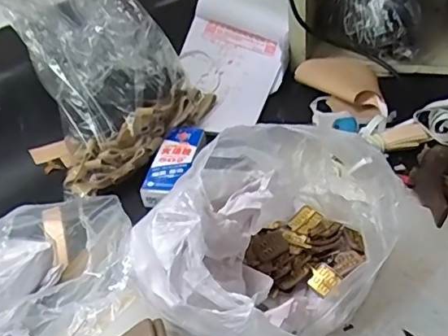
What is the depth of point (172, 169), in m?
0.511
